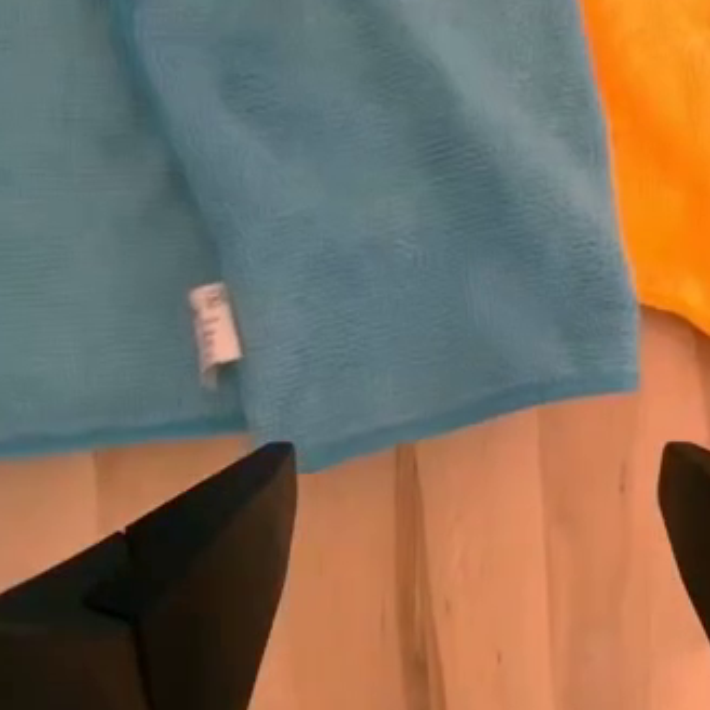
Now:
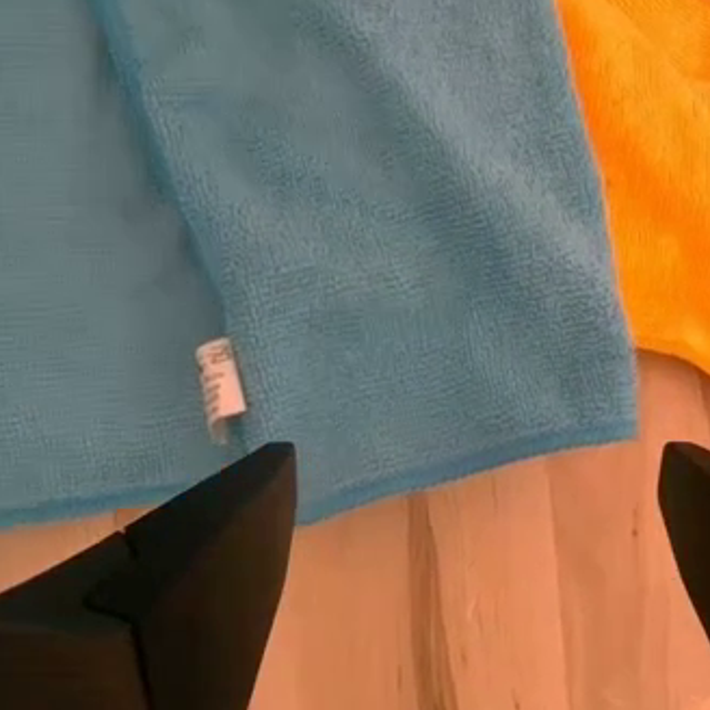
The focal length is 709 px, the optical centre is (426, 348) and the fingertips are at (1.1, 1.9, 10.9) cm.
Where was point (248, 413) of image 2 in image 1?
[243, 360]
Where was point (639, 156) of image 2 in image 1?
[647, 105]
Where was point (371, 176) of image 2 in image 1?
[370, 115]
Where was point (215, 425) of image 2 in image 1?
[208, 371]
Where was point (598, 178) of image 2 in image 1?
[605, 125]
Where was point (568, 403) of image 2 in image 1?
[567, 353]
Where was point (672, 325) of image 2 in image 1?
[670, 281]
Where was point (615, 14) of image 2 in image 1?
out of view
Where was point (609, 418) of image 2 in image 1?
[607, 369]
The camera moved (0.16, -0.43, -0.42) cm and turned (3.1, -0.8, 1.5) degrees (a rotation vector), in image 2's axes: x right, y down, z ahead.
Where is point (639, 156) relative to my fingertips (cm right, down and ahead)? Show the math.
Same point in image 1: (647, 105)
Lens distortion: small
Without the rotation = (647, 105) rotated by (-3.1, 0.8, -1.5) degrees = (648, 140)
Disparity in y = 140 − 156 = -16 px
Pixels from centre = 140 − 348 = -208 px
Depth = (focal length × move down − pixels from centre × move ahead) ÷ disparity = (709 × (-0.43) − (-208) × (-0.42)) ÷ (-16) = (-304.87 − 87.36) ÷ (-16) = -392.23 ÷ (-16) = 24.5 cm
Right of the camera = (x − centre x) × depth ÷ focal length = (639 − 426) × 24.5 ÷ 709 = 7.4 cm
Down from the camera = (y − centre y) × depth ÷ focal length = (156 − 348) × 24.5 ÷ 709 = -6.6 cm
From the fingertips = (right, down, depth) − fingertips = (7.4, -6.6, 24.5) − (1.1, 1.9, 10.9) = (6.3, -8.5, 13.6) cm
If I closed now, would that point be between the fingertips? no
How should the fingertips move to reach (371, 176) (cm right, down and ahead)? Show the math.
Same point in image 1: (370, 115)
Lens distortion: small
Without the rotation = (370, 115) rotated by (-3.1, 0.8, -1.5) degrees = (375, 158)
Disparity in y = 158 − 176 = -18 px
Pixels from centre = 158 − 348 = -190 px
Depth = (focal length × move down − pixels from centre × move ahead) ÷ disparity = (709 × (-0.43) − (-190) × (-0.42)) ÷ (-18) = (-304.87 − 79.8) ÷ (-18) = -384.67 ÷ (-18) = 21.4 cm
Right of the camera = (x − centre x) × depth ÷ focal length = (371 − 426) × 21.4 ÷ 709 = -1.7 cm
Down from the camera = (y − centre y) × depth ÷ focal length = (176 − 348) × 21.4 ÷ 709 = -5.2 cm
From the fingertips = (right, down, depth) − fingertips = (-1.7, -5.2, 21.4) − (1.1, 1.9, 10.9) = (-2.8, -7.1, 10.5) cm
If I closed now, would that point be between the fingertips? no
